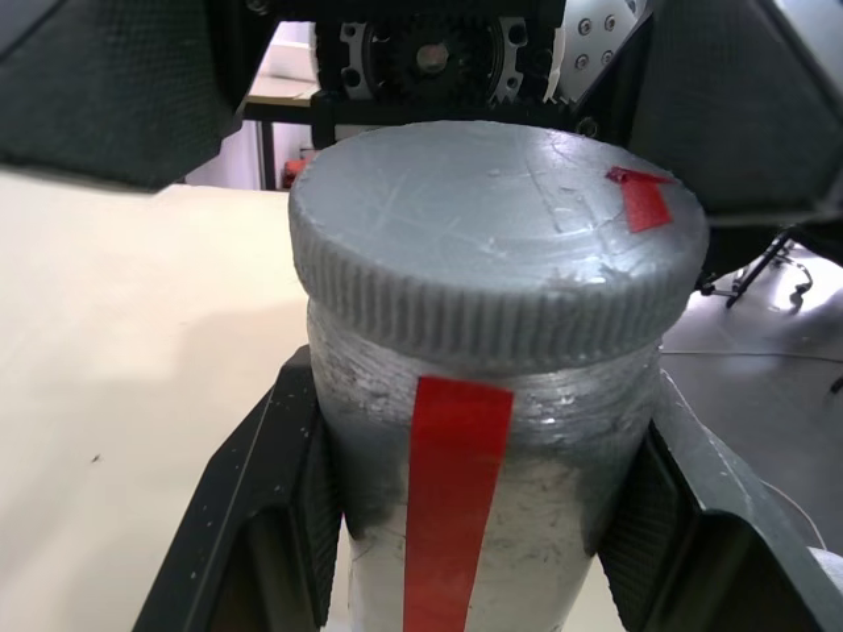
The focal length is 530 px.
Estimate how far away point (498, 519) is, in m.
0.062
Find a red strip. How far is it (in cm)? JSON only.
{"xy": [461, 418], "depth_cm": 5.6}
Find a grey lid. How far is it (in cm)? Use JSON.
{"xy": [476, 242], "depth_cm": 5.4}
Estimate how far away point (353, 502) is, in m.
0.072
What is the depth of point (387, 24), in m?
0.115
